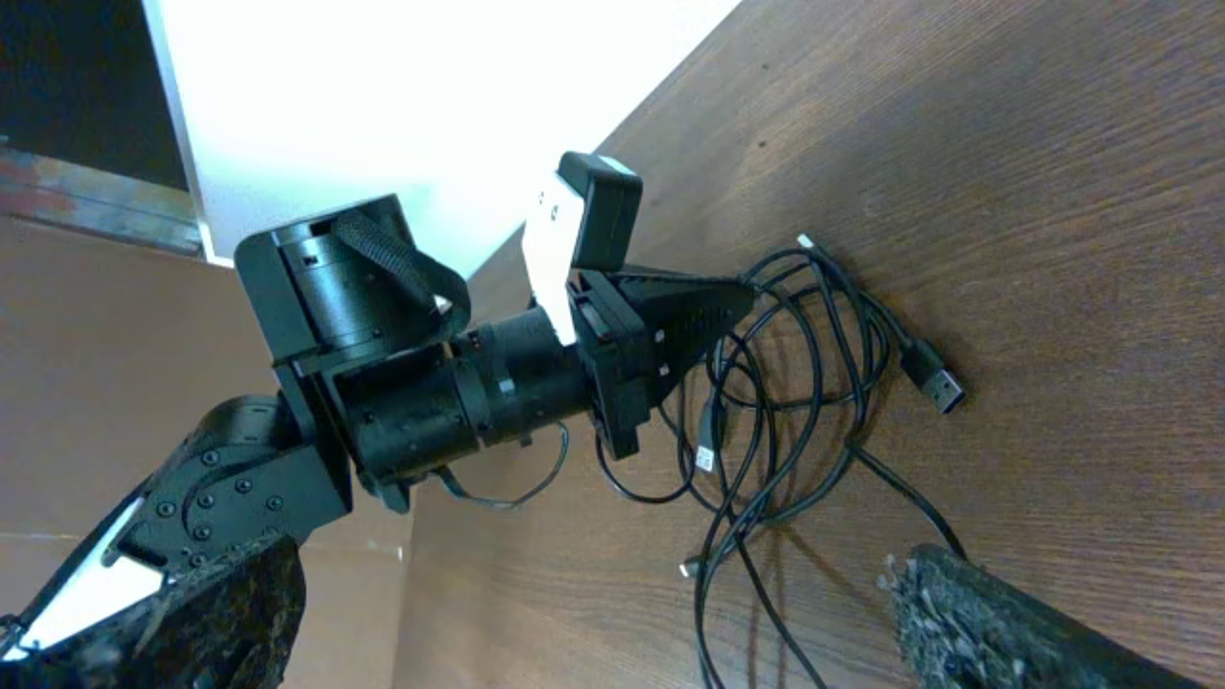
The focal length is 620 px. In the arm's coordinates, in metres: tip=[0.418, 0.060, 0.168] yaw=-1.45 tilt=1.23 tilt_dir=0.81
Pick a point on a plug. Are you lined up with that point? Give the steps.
Plug: pixel (925, 366)
Where the gripper would land if lowered vertically: (1152, 586)
Offset right in the picture ~ -0.053 m
Offset up in the picture ~ 0.082 m
Picture right, in the arm's axes = (cos(yaw), sin(yaw)) = (cos(-1.45), sin(-1.45)) = (0.121, -0.993)
Picture up, in the arm's axes = (-sin(yaw), cos(yaw)) = (0.993, 0.121)
Move = offset right * picture right + offset up * picture up = -0.053 * (0.121, -0.993) + 0.082 * (0.993, 0.121) = (0.075, 0.063) m
Goal = tip + move = (0.418, 0.060) + (0.075, 0.063) = (0.493, 0.123) m
Distance to move = sqrt(0.075**2 + 0.063**2) = 0.098 m
Lined up (within 0.02 m)? 0.098 >= 0.02, so no
